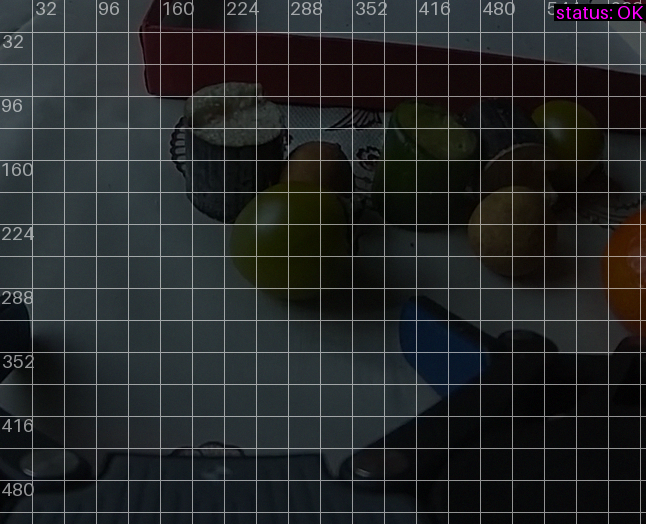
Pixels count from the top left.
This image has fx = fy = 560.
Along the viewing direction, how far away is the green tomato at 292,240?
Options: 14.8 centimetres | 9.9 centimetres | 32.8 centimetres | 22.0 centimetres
14.8 centimetres
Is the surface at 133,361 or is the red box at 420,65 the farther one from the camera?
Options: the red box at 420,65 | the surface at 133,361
the red box at 420,65
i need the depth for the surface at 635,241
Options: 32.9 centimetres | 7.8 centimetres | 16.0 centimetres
16.0 centimetres
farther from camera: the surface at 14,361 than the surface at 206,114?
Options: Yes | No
No
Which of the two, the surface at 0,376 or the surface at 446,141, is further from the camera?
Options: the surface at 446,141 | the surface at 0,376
the surface at 446,141
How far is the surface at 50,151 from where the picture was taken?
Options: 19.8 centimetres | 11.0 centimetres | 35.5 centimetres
19.8 centimetres
